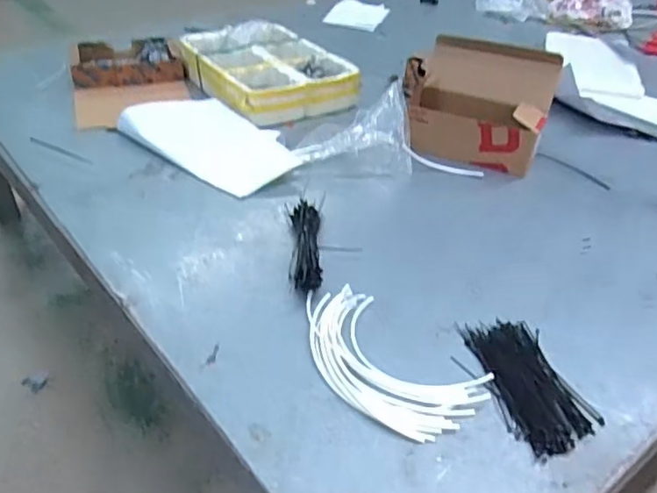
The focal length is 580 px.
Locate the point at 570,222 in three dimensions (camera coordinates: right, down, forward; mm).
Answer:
(352, -35, 865)

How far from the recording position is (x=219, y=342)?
0.639m

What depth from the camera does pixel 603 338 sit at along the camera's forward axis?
678 mm

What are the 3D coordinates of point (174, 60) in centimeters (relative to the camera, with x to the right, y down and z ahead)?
(-31.5, -38.1, 118.0)

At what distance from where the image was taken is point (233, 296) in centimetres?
70.6

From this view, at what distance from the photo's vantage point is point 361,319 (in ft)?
2.229

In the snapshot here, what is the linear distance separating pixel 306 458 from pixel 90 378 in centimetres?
70.9

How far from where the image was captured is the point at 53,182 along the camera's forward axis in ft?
2.807

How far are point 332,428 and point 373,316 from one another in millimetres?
164

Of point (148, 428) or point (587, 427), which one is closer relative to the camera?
point (587, 427)

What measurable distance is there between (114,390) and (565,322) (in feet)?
2.610

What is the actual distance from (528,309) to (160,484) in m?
0.644

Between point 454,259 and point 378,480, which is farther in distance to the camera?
point 454,259

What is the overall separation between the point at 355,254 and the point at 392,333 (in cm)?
14.5

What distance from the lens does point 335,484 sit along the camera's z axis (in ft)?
1.698

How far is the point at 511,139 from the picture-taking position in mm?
936

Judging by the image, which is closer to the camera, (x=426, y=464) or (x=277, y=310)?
(x=426, y=464)

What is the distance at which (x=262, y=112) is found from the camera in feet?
3.380

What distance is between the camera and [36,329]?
1.244 m

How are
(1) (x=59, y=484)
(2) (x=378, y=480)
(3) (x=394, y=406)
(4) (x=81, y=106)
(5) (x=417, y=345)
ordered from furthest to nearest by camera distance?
(4) (x=81, y=106)
(1) (x=59, y=484)
(5) (x=417, y=345)
(3) (x=394, y=406)
(2) (x=378, y=480)

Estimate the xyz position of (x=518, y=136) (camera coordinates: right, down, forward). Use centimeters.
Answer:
(29.9, -17.3, 93.1)

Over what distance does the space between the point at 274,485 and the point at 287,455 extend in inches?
1.23

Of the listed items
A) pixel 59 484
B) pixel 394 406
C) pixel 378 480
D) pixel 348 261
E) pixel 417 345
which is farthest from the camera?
pixel 59 484
